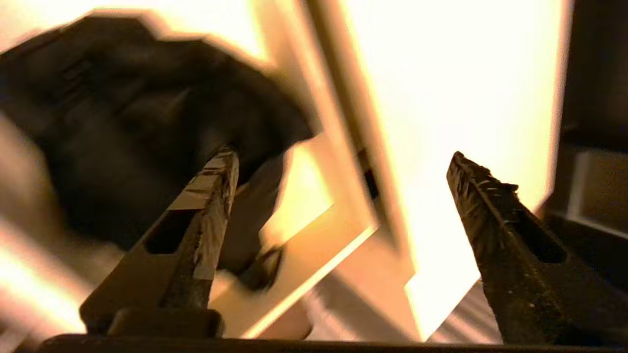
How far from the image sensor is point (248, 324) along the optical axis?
0.299 meters

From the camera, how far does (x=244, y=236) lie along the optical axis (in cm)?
32.2

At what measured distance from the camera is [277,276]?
0.337m

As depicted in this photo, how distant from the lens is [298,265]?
34.9cm

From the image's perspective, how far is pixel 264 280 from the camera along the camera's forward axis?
331 millimetres
